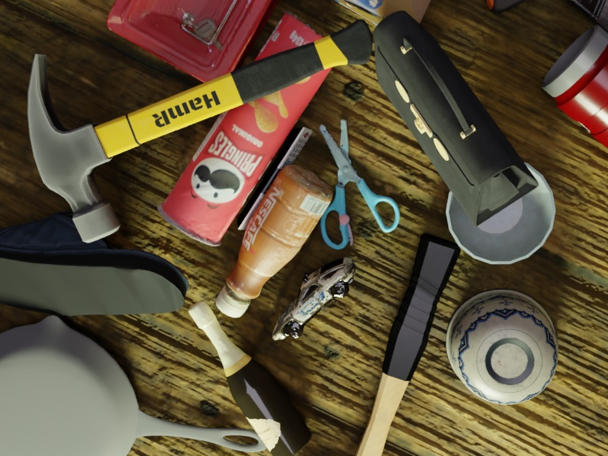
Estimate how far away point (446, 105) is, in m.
0.57
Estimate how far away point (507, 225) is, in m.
0.69
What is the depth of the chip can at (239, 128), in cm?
70.4
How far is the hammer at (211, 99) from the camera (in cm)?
64.5
